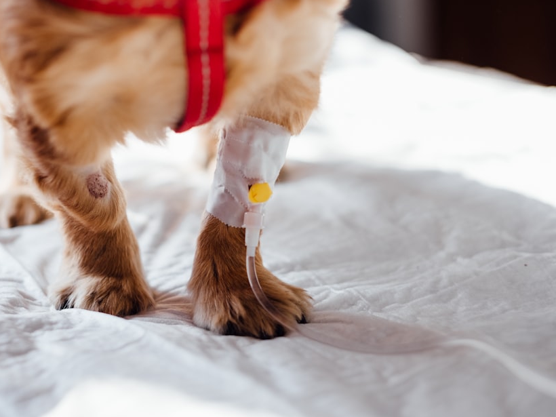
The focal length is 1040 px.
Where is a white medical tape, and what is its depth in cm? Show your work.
Location: (245, 166)
Edges: (220, 220), (266, 121)
Span in the image = √((266 − 220)² + (220 − 121)²) = 109 px
Real span ≈ 4.9 cm
Distance from the camera = focal length × real span / span in the image = 1040 × 4.9 / 109 = 46.8 cm
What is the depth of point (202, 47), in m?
0.394
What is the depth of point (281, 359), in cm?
42.1
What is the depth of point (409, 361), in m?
0.415
